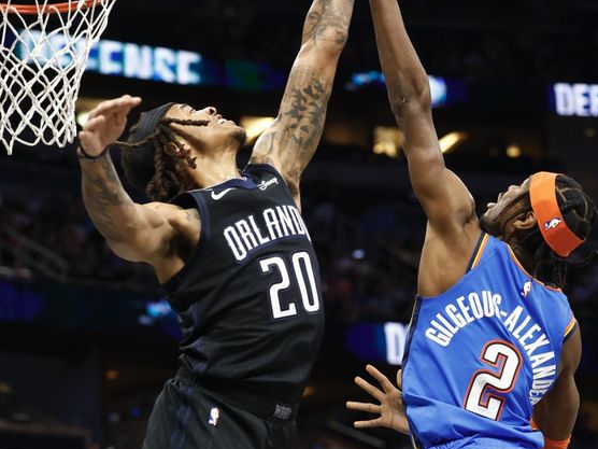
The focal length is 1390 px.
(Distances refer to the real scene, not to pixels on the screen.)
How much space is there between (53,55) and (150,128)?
7.14 ft

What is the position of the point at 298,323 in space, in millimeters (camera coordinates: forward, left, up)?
(4595, 2, -328)

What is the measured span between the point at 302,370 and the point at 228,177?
2.55 ft

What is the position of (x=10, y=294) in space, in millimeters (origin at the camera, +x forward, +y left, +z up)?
(23748, 4927, -1194)

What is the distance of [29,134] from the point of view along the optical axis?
25.3 metres

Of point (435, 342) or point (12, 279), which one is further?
point (12, 279)

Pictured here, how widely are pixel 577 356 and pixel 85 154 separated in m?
2.18

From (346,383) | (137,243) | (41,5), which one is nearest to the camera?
(137,243)

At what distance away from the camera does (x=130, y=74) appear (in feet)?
93.6

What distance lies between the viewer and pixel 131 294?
25367mm

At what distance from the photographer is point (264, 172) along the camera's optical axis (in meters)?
5.03

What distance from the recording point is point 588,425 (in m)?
31.3

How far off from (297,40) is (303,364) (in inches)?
1061

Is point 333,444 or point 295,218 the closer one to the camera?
point 295,218

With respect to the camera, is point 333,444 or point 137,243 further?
point 333,444

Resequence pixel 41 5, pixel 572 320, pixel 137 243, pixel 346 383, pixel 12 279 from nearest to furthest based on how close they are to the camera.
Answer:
pixel 137 243, pixel 572 320, pixel 41 5, pixel 12 279, pixel 346 383

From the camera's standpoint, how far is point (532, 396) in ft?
16.9

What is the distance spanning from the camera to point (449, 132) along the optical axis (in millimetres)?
35039

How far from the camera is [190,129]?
16.2 feet

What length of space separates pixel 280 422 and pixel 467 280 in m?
0.92

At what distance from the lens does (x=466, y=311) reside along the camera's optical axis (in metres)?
4.97

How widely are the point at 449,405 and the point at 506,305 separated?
43cm

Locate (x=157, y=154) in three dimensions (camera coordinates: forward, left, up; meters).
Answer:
(4.98, 0.51, 0.25)
